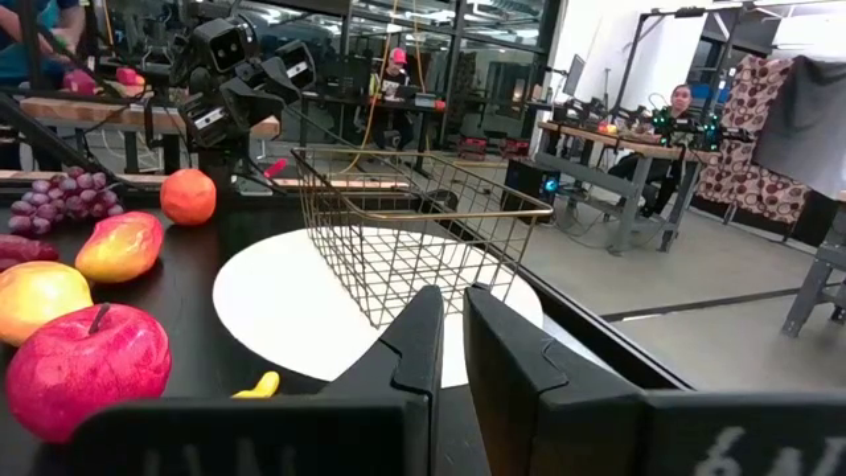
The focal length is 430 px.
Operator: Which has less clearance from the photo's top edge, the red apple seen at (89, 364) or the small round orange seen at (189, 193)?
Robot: The small round orange.
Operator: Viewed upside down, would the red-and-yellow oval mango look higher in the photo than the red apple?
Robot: No.
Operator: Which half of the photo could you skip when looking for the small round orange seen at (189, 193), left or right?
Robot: Right.
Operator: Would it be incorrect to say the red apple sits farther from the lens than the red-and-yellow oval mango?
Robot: Yes.
